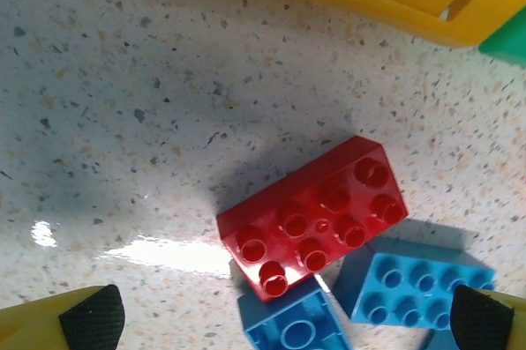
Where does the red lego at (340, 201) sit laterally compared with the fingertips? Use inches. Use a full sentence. The arm's lateral step to align the jaws with the red lego at (340, 201) is 0.7 in right.
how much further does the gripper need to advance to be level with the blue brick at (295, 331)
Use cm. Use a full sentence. The approach depth from the fingertips to the blue brick at (295, 331) is about 2.2 cm.
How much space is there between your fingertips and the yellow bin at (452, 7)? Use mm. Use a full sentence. The gap from the gripper tips to the yellow bin at (452, 7) is around 93 mm.
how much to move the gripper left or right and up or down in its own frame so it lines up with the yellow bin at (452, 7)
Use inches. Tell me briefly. Move 1.8 in right and 2.9 in up.
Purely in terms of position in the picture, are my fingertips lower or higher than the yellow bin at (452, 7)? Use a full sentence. The fingertips are lower in the picture.
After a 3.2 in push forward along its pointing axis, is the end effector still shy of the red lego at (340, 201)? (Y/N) N
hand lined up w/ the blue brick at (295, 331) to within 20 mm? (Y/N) N
